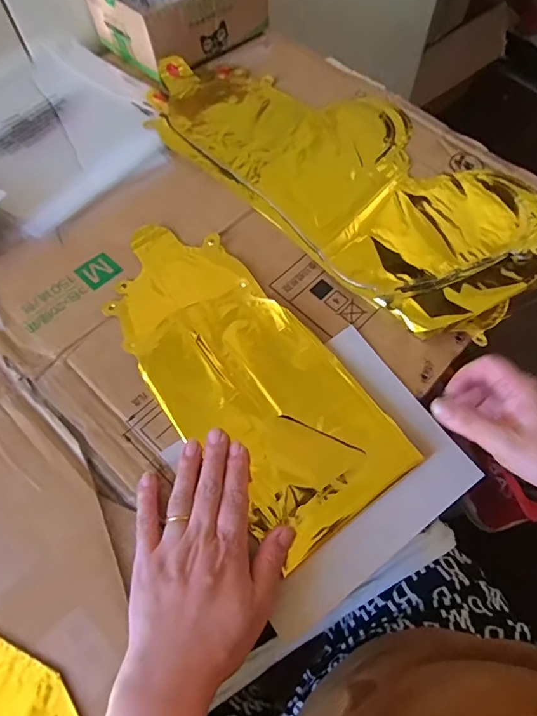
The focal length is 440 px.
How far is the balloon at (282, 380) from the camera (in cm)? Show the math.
Edges: (132, 240), (362, 511)
Physical span: about 30.2 cm
Span in the image = sqrt((362 - 132)^2 + (511 - 240)^2) = 355 px
Depth = focal length * physical span / span in the image = 440 * 30.2 / 355 = 37.4 cm
